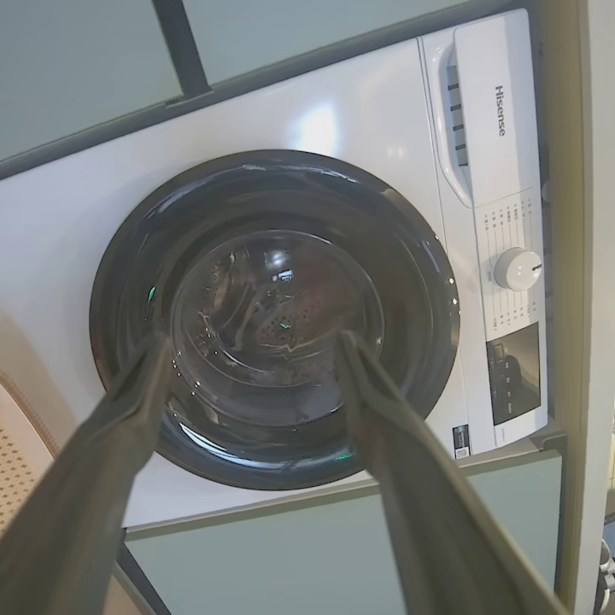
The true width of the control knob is 0.055 meters.
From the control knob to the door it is 0.313 meters.
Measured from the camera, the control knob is 0.524 meters away.
